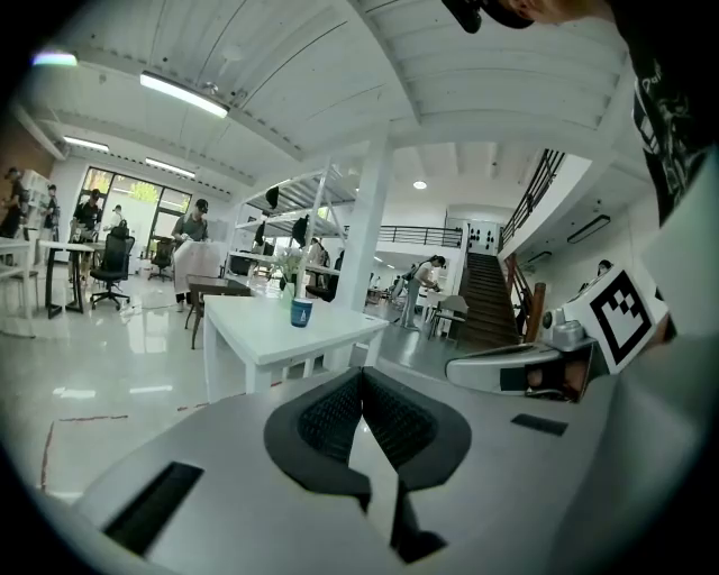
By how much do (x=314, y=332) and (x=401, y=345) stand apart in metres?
2.193

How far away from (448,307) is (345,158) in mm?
3329

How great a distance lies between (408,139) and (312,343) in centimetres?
255.8

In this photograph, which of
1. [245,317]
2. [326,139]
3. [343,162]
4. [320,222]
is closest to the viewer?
[245,317]

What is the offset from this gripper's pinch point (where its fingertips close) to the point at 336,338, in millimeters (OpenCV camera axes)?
(-98, 152, 520)

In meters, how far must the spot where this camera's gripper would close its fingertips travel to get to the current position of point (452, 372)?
0.094

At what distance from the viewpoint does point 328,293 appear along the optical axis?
2.531 metres

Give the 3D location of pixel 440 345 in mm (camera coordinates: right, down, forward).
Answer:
(1413, 1059, 2726)

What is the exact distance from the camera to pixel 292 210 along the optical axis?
2769 mm

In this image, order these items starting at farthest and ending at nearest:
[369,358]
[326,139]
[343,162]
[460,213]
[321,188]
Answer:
[460,213] > [343,162] > [326,139] > [321,188] > [369,358]

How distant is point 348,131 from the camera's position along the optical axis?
209.7cm

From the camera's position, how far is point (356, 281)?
5.699 feet

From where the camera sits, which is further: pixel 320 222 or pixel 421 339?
pixel 421 339

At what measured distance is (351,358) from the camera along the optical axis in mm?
2114

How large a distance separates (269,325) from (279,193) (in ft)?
7.473

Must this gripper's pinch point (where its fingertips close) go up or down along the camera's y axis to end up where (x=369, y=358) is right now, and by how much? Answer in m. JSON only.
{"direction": "down", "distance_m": 0.457}

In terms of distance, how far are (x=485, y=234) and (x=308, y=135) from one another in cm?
945.4

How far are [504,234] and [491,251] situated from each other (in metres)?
2.108

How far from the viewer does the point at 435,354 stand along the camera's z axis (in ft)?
7.554

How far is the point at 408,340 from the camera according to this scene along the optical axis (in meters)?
2.733

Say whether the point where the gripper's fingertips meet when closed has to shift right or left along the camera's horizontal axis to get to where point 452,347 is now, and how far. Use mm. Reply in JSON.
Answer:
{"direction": "right", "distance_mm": 1614}

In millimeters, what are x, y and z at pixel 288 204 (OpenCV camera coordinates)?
(-1178, -1315, 2529)

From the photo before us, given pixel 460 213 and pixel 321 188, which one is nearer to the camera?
pixel 321 188

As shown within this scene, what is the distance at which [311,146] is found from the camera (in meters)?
2.528

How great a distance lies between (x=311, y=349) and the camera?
52.0 cm

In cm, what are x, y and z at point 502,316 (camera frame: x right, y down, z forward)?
(397.2, 87.2, 390.1)
